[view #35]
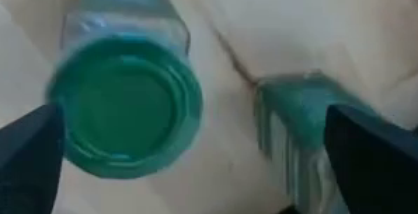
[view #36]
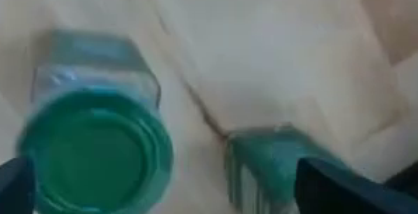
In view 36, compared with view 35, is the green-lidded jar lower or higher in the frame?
lower

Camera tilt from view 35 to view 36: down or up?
up

